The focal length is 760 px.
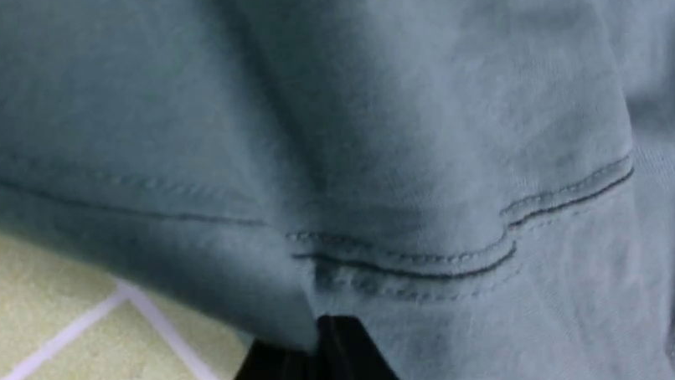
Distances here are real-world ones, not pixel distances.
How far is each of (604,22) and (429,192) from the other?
5.6 cm

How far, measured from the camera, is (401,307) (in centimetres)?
15.3

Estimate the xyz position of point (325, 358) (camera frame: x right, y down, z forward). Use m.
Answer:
(-0.002, 0.022, 0.100)

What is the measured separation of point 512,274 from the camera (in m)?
0.164

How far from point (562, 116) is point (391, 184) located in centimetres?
4.3

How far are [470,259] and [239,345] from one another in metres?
0.050

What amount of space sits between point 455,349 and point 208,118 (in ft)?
0.229

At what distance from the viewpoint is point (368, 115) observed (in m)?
0.140

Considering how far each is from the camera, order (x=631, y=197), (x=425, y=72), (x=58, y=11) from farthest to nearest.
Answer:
(x=631, y=197)
(x=425, y=72)
(x=58, y=11)

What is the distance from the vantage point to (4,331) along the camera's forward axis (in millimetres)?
137

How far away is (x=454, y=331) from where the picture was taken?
0.157 metres

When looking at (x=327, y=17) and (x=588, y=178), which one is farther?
(x=588, y=178)

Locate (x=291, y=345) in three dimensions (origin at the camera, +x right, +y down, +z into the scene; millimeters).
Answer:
(-6, 21, 103)

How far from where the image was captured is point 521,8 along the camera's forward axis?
0.155 meters

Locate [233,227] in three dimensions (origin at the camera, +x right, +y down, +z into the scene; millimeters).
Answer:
(-19, 7, 138)

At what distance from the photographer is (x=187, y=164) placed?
0.437 feet

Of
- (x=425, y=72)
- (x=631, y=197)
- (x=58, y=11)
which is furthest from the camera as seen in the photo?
(x=631, y=197)

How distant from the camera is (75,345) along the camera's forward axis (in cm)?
14.3

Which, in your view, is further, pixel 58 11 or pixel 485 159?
pixel 485 159

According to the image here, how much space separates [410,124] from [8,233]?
2.96 inches

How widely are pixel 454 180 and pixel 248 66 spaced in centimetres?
4.7

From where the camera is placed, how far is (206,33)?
131 mm

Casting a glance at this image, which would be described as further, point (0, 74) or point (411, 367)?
point (411, 367)
